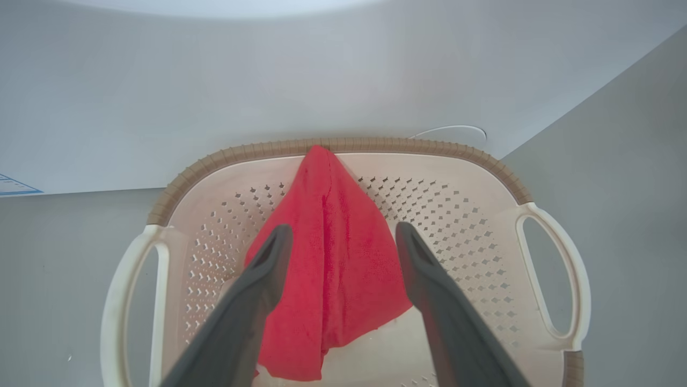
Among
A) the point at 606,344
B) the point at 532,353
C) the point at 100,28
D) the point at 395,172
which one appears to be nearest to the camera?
the point at 100,28

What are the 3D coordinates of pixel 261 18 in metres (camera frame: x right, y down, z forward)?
(-0.045, -0.101, 0.135)

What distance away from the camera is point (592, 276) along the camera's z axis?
41.9cm

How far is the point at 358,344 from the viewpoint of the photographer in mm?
302

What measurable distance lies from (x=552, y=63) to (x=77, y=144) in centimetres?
38.6

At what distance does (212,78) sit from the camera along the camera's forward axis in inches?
6.48

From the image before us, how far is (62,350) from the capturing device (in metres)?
0.260

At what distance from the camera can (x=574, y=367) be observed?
16.1 cm

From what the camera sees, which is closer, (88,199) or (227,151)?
(227,151)

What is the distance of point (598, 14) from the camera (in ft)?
0.508

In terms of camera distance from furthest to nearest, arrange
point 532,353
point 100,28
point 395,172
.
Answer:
point 395,172
point 532,353
point 100,28

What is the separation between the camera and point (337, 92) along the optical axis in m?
0.195

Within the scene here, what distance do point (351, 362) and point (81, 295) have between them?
1.042 feet

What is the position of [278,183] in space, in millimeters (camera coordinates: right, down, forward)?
(-64, -23, 253)

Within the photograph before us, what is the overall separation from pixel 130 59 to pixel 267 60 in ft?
0.252

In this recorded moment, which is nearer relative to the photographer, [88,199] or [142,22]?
[142,22]

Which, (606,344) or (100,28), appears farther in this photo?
(606,344)

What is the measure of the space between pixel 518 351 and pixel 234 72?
0.286 metres

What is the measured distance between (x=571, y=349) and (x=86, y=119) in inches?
14.64

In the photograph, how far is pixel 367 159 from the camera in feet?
0.797

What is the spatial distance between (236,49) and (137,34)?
0.166 feet

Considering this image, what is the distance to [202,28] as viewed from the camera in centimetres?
13.5

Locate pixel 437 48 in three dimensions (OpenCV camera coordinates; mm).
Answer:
(61, -105, 168)
